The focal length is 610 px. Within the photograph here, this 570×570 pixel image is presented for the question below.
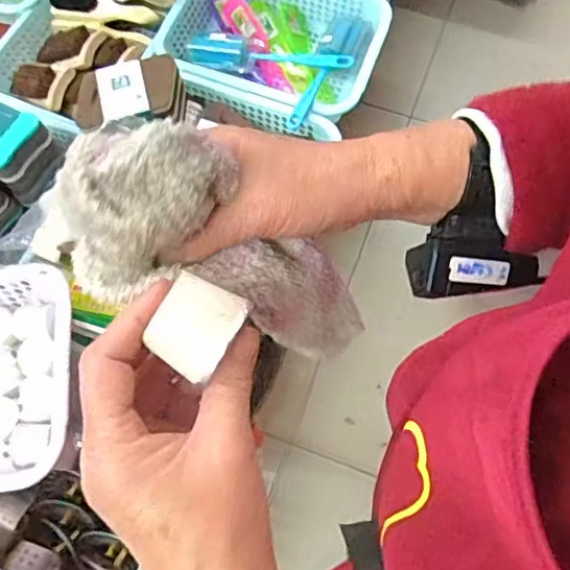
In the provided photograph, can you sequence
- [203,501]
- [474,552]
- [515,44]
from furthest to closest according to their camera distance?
1. [515,44]
2. [203,501]
3. [474,552]

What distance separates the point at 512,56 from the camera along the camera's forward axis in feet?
5.17

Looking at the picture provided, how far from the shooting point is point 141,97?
770mm

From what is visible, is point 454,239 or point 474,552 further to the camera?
point 454,239

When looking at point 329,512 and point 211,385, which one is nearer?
point 211,385

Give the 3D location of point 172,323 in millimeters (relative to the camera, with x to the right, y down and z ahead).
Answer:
(-47, 16, 266)

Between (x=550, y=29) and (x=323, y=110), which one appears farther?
(x=550, y=29)

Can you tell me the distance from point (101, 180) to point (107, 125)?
21.00 inches

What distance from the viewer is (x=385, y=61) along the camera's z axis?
1550mm

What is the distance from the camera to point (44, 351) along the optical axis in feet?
2.24

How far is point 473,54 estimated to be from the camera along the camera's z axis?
5.148 ft

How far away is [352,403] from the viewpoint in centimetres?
122.9

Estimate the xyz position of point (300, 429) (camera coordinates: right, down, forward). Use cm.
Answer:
(3.2, 27.9, 122.4)

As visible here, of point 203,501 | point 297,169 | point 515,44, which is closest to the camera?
point 203,501

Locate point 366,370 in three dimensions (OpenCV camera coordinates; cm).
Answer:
(16.7, 16.9, 125.1)

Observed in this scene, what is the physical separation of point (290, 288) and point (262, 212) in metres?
0.05

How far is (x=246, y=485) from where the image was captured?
25.8 centimetres

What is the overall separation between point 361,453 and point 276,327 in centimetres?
94.0

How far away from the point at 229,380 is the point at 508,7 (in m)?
1.63

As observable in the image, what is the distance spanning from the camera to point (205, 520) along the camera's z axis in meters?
0.25

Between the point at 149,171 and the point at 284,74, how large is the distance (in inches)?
27.99

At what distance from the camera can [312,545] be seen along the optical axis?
115.2 cm

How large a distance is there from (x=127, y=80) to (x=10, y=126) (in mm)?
152
